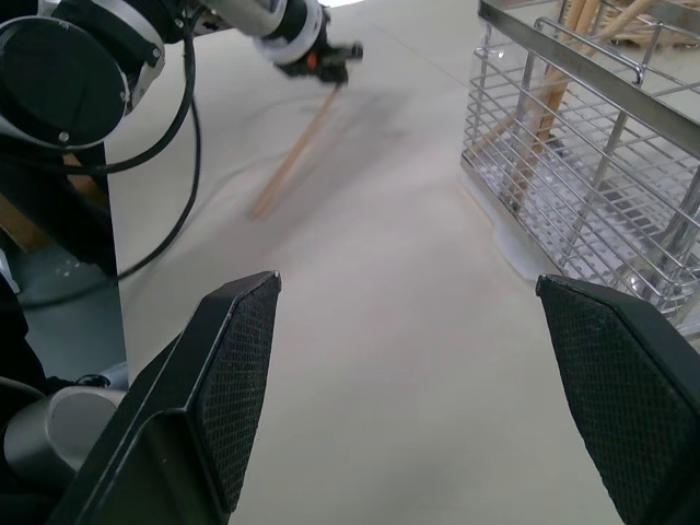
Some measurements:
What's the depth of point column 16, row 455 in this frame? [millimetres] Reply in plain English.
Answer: The camera sees point column 16, row 455 at a depth of 318mm.
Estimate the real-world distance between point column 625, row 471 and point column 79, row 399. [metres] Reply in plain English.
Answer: The actual distance between point column 625, row 471 and point column 79, row 399 is close to 0.383m.
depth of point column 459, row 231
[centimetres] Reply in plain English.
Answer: From the viewpoint of this photo, point column 459, row 231 is 33.9cm away.
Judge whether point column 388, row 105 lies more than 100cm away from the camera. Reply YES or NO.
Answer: NO
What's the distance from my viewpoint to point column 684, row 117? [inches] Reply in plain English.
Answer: Point column 684, row 117 sits 6.6in from the camera.
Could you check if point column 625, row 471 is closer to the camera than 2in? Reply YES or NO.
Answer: NO
